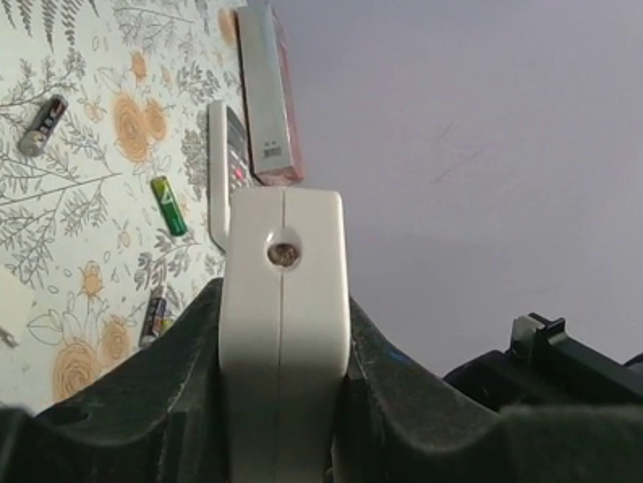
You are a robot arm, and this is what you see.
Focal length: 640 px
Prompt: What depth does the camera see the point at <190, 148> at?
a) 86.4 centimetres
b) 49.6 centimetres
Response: b

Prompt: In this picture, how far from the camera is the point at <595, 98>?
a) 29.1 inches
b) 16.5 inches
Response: a

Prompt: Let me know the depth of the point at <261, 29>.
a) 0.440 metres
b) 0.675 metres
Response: b

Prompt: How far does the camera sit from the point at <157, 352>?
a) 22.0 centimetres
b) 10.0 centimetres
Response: b

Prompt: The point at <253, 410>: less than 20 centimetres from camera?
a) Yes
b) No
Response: a

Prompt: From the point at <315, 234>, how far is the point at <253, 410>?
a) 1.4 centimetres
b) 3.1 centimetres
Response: b

